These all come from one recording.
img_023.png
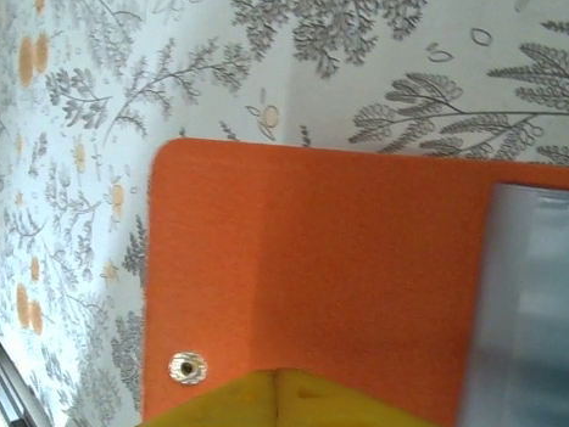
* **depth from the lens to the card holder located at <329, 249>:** 11.6 cm.
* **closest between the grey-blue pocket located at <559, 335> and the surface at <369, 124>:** The grey-blue pocket located at <559, 335>.
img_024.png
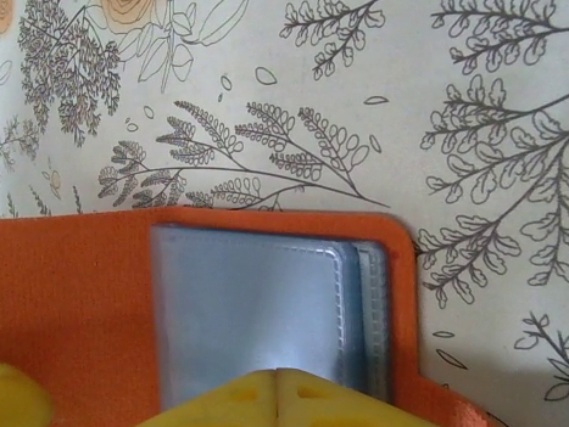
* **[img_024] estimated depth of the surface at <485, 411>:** 8.2 cm.
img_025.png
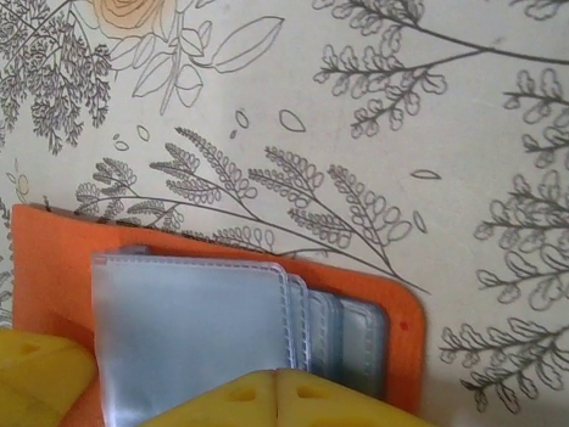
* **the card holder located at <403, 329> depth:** 8.4 cm.
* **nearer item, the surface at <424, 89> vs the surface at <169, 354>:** The surface at <424, 89>.
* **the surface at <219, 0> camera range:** 10.4 cm.
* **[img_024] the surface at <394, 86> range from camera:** 8.7 cm.
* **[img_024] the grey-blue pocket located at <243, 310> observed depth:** 10.7 cm.
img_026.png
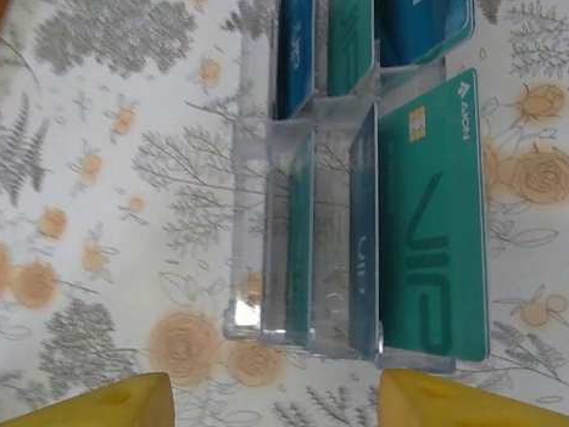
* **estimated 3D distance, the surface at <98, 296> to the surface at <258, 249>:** 10.2 cm.
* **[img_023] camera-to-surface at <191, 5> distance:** 19.2 cm.
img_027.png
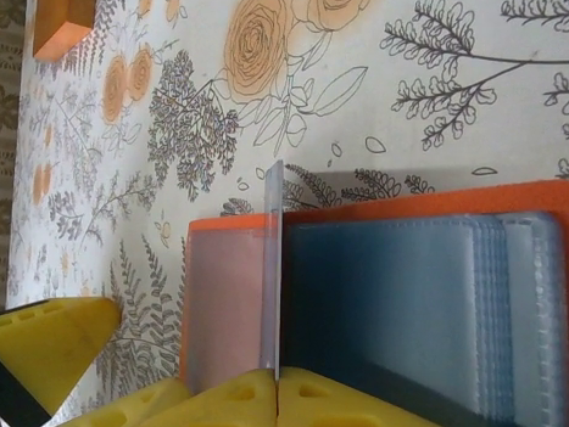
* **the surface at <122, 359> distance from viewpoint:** 24.1 cm.
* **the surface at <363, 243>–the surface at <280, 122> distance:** 6.1 cm.
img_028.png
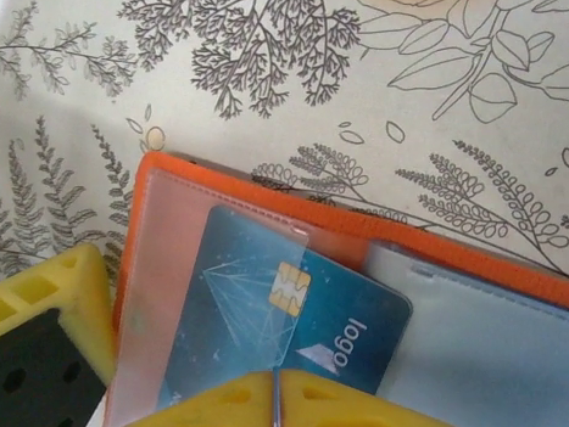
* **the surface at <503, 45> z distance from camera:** 9.6 cm.
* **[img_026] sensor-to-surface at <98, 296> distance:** 27.9 cm.
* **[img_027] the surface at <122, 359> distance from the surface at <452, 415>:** 20.2 cm.
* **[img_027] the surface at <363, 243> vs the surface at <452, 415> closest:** The surface at <452, 415>.
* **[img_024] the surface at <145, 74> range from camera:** 13.9 cm.
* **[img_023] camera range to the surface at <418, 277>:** 10.9 cm.
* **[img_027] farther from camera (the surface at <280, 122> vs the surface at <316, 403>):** The surface at <280, 122>.
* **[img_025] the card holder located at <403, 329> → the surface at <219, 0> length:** 7.8 cm.
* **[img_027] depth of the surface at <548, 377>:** 6.8 cm.
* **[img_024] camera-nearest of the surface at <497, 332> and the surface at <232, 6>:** The surface at <497, 332>.
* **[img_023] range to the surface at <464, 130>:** 11.2 cm.
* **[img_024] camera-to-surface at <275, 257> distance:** 9.9 cm.
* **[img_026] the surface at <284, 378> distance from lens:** 24.8 cm.
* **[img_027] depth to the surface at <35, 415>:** 23.0 cm.
